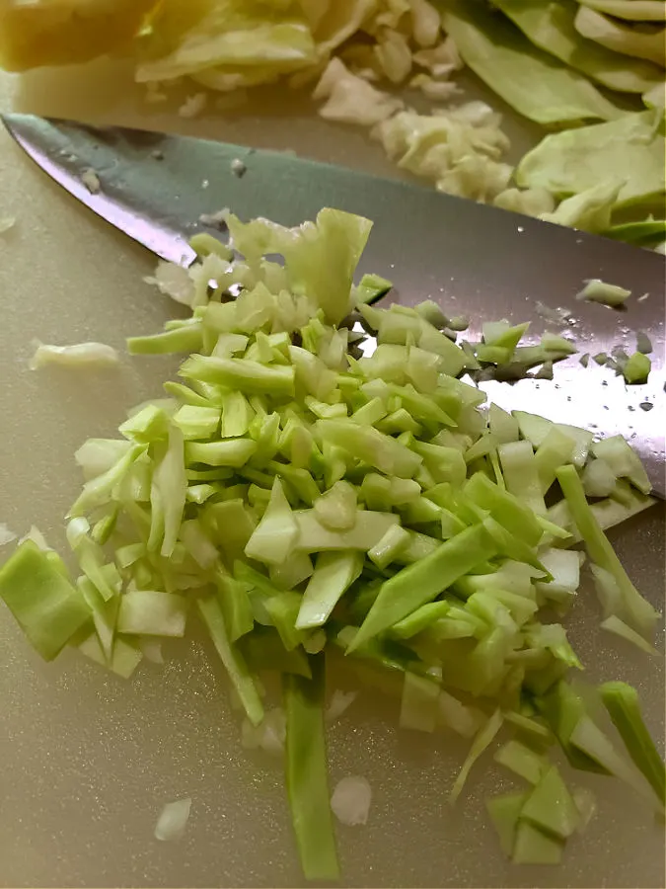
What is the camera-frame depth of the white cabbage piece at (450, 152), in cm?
18.7
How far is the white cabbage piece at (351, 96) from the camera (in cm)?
19.6
